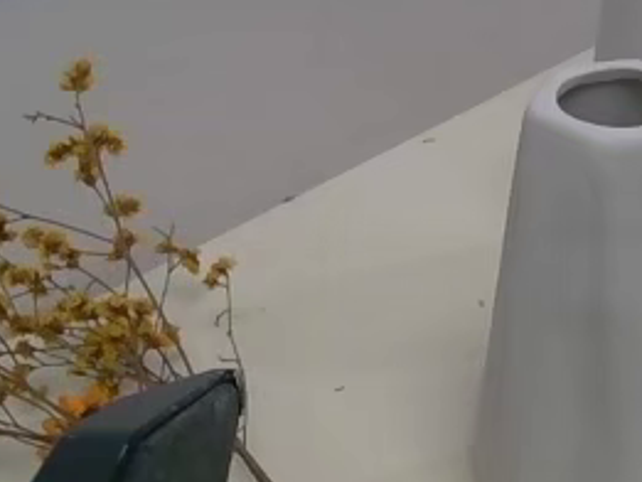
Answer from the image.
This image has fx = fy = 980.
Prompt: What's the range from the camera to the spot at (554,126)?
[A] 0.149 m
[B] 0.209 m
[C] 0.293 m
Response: B

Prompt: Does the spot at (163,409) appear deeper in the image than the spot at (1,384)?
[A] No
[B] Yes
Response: A

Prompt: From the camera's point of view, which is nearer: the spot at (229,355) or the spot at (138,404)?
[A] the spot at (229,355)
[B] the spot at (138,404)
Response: B

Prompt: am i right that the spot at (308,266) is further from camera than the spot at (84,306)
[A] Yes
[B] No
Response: A

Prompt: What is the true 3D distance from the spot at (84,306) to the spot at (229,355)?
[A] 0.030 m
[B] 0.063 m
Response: B

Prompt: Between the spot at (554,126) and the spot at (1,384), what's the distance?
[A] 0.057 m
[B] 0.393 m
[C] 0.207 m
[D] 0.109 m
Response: C

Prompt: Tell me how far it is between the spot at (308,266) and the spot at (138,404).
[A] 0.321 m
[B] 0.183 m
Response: A

